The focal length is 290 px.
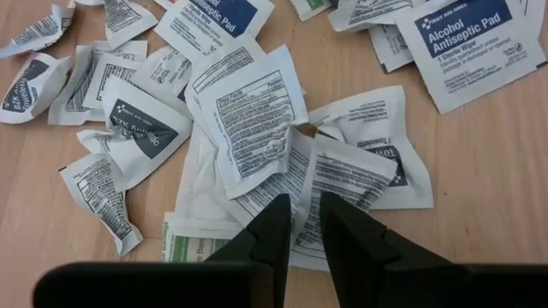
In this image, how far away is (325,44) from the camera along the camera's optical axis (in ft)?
0.480

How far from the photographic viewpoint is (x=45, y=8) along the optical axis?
0.197 meters

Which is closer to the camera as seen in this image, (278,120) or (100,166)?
(278,120)

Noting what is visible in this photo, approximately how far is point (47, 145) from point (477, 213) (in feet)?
0.751

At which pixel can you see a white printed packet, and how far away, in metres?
[339, 174], 0.120 metres

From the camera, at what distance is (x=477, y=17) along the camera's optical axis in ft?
0.406

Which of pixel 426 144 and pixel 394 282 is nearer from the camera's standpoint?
pixel 394 282

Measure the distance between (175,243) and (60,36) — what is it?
155 mm

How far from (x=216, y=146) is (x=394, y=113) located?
0.082m

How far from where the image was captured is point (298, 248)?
0.406ft

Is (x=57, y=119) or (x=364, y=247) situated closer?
(x=364, y=247)

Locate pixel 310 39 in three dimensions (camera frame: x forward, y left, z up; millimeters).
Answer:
(149, -19, 60)

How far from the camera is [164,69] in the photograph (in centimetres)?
15.6

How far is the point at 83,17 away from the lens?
0.188 m

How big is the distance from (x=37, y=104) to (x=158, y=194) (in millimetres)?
91

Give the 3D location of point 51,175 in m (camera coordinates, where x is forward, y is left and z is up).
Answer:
(0.167, 0.130, -0.013)

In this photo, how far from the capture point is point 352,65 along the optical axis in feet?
0.462

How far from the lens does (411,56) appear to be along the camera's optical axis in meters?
0.130
